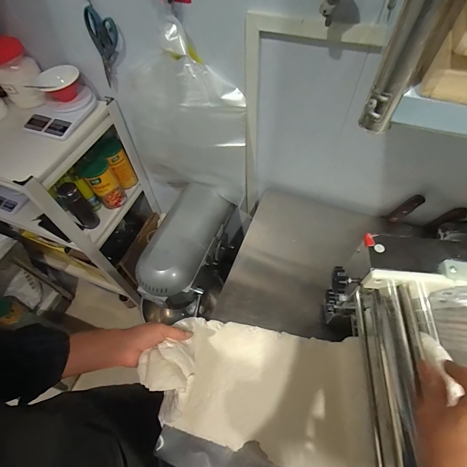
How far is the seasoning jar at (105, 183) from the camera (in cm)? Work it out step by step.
Endpoints: (88, 159), (117, 208)
True size ≈ 21.4 cm
Size in pixels = √((117 - 88)² + (208 - 159)²) = 57 px
Focal length ≈ 280 px
Depth = focal length · true size / size in pixels = 280 · 21.4 / 57 = 105.1 cm
